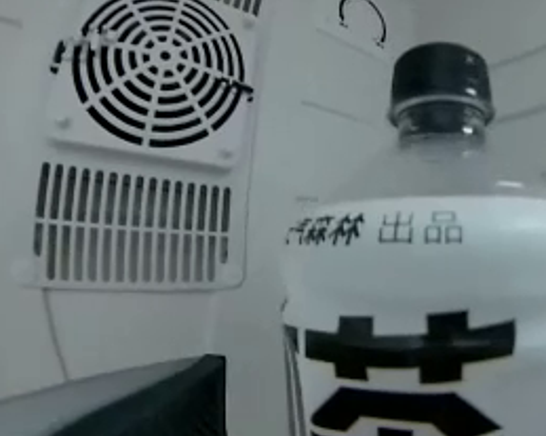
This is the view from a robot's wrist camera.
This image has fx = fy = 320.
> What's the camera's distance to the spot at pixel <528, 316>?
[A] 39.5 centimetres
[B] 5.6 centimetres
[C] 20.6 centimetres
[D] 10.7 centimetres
B
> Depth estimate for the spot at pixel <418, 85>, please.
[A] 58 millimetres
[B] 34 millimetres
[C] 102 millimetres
C
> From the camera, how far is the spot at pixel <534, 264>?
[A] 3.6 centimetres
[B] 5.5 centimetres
B
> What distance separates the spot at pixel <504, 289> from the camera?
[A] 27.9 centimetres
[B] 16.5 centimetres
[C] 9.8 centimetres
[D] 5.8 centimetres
D
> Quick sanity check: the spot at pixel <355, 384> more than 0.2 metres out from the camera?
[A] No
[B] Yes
A
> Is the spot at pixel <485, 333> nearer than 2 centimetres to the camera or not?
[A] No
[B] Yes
A
